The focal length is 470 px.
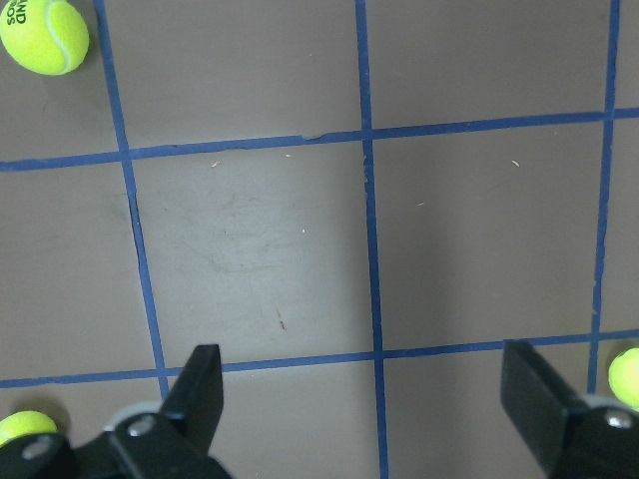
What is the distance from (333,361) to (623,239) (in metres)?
0.336

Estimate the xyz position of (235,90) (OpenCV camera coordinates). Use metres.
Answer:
(-0.089, -0.142, 0.450)

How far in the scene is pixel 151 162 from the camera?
46.4cm

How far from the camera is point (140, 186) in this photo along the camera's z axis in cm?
46.9

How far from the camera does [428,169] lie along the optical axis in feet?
1.545

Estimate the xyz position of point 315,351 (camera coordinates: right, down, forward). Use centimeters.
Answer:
(-1.4, 12.6, 51.4)

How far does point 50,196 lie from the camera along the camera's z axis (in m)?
0.469

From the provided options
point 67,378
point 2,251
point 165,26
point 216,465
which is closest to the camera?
point 216,465

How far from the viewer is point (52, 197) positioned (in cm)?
47.0

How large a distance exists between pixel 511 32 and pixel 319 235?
0.881 feet

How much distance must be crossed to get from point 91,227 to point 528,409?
18.25 inches

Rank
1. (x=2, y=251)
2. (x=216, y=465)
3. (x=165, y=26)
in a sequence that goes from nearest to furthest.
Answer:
(x=216, y=465) → (x=165, y=26) → (x=2, y=251)

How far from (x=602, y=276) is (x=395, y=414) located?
10.72 inches

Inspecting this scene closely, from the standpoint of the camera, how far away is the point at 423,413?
0.535 metres

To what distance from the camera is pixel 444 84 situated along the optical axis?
45.2cm

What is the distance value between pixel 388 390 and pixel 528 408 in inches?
16.62

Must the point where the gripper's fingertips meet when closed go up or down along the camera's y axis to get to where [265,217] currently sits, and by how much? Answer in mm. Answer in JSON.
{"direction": "up", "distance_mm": 60}

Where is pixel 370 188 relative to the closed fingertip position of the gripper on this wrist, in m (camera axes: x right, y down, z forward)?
(0.032, -0.089, 0.315)

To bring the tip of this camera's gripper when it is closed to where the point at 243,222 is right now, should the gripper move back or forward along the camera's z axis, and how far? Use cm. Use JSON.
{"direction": "forward", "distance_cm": 32.0}

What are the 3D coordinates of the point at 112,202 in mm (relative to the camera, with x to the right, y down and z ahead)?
(-218, -36, 472)

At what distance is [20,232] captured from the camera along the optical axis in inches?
18.78

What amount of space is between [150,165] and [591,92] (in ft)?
1.447

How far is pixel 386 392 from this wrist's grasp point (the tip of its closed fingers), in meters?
0.397

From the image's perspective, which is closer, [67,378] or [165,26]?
[165,26]

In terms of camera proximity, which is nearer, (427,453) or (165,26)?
(165,26)

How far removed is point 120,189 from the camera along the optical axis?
0.469m
